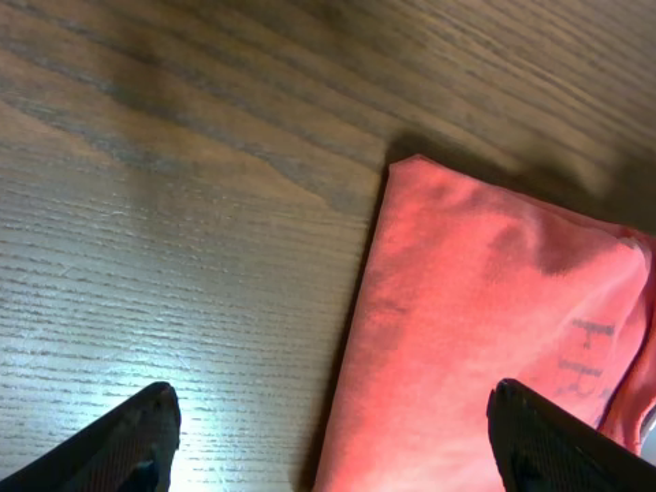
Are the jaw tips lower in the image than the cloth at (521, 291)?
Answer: Yes.
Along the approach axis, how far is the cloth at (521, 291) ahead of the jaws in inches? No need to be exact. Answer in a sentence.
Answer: The cloth at (521, 291) is 4 in ahead.
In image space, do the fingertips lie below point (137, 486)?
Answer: No.
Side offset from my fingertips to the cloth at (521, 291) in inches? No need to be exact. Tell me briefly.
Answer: Probably 3 in to the right.
